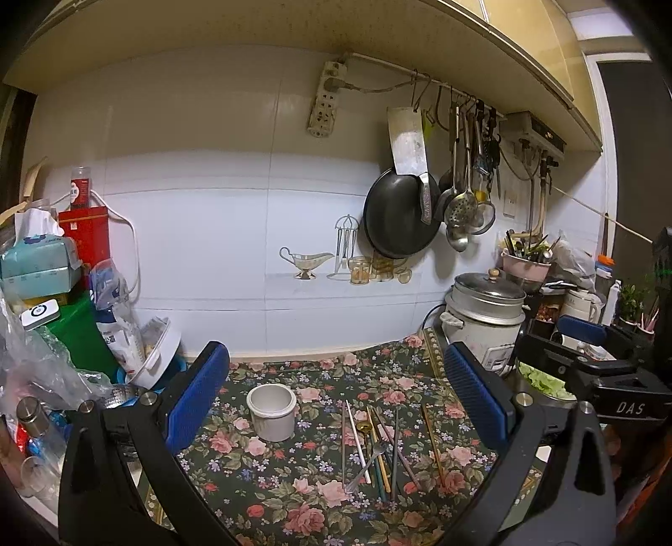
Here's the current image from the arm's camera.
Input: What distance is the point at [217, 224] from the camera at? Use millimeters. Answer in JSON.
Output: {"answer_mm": 541}
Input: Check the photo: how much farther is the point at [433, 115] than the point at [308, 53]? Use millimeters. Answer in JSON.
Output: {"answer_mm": 130}
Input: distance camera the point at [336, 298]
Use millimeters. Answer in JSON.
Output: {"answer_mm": 679}
